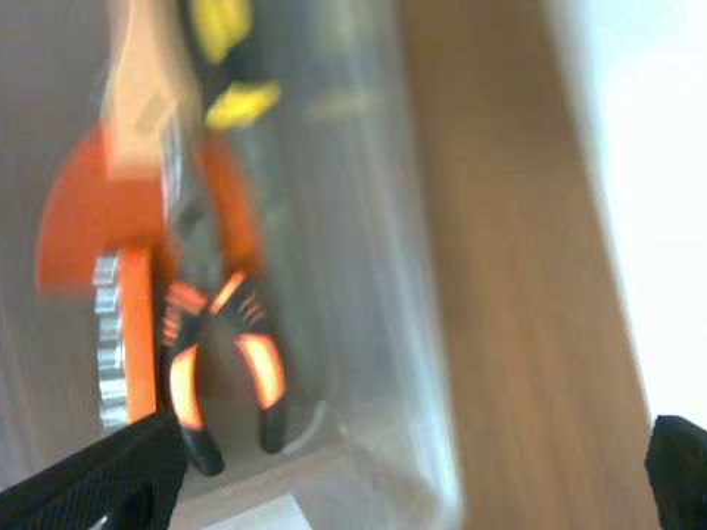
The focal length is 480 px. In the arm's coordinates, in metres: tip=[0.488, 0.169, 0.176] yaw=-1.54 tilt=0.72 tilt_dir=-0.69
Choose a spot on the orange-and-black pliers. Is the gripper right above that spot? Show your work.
Orange-and-black pliers: at (202, 296)
Spot straight below the gripper: (248, 355)
Offset right in the picture ≈ -0.023 m
Offset up in the picture ≈ 0.029 m
Picture right, in the arm's axes = (cos(yaw), sin(yaw)) = (cos(-1.54), sin(-1.54)) = (0.031, -1.000)
Picture up, in the arm's axes = (-sin(yaw), cos(yaw)) = (1.000, 0.031)
Move = offset right * picture right + offset up * picture up = -0.023 * (0.031, -1.000) + 0.029 * (1.000, 0.031) = (0.028, 0.024) m
Goal = tip + move = (0.488, 0.169) + (0.028, 0.024) = (0.516, 0.193) m
Length of the move = sqrt(0.028^2 + 0.024^2) = 0.037 m
Lined up (within 0.02 m)? 0.037 >= 0.02, so no
